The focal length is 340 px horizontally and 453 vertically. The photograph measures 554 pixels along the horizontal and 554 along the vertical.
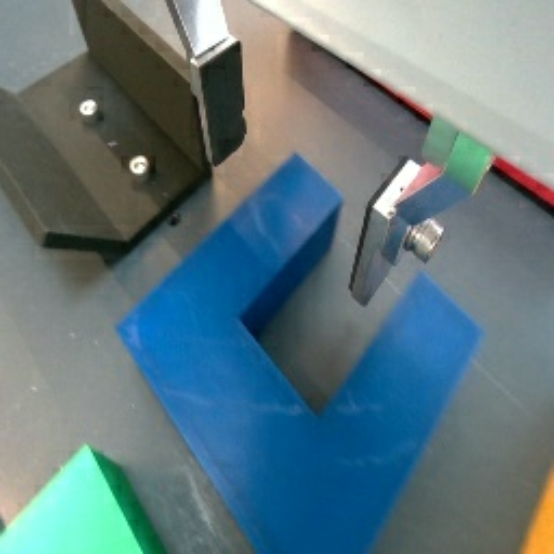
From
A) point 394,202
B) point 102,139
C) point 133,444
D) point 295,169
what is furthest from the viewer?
point 102,139

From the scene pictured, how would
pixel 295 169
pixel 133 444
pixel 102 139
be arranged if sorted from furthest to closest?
pixel 102 139, pixel 295 169, pixel 133 444

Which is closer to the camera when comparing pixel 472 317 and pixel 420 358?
pixel 420 358

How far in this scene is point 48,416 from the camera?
14.0 cm

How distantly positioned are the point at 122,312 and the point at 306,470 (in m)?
0.10

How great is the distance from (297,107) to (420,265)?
11.0cm

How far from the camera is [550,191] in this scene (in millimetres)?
185

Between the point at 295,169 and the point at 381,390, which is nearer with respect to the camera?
the point at 381,390

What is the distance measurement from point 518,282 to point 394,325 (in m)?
0.09

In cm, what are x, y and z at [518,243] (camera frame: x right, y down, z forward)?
(13.5, -1.4, 18.3)

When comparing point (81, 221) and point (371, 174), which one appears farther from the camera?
point (371, 174)

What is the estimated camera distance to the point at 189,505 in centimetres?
12.9

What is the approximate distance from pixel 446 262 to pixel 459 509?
8.9cm

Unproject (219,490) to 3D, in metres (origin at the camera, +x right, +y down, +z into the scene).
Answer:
(-0.016, 0.050, 0.104)

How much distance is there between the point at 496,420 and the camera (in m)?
0.14

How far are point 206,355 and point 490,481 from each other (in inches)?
4.74

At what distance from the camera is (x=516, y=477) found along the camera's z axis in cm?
13.7

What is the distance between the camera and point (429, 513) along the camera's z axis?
5.14 inches

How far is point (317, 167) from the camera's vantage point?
0.20 metres

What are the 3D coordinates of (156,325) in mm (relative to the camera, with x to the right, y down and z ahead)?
(-42, 14, 125)

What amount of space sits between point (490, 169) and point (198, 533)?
0.22 meters

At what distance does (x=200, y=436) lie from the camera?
4.34 inches

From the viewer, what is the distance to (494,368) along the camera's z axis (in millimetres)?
155
